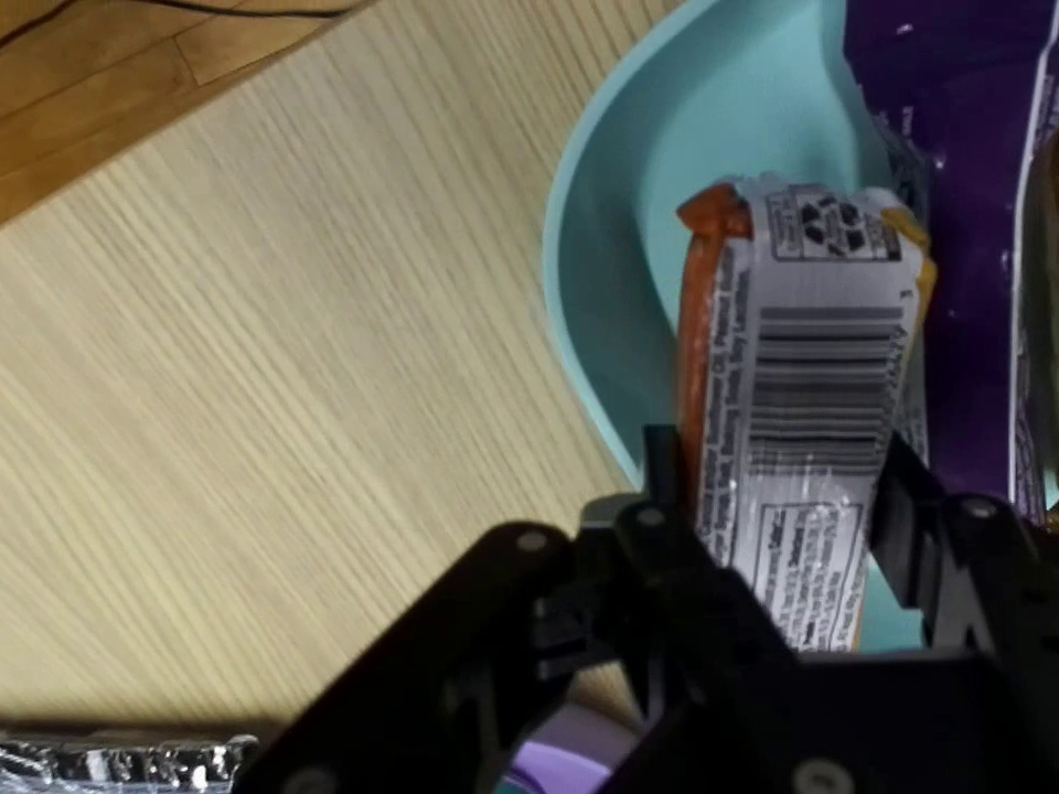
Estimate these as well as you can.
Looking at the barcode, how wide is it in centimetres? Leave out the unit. 2.4
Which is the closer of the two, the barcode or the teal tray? barcode
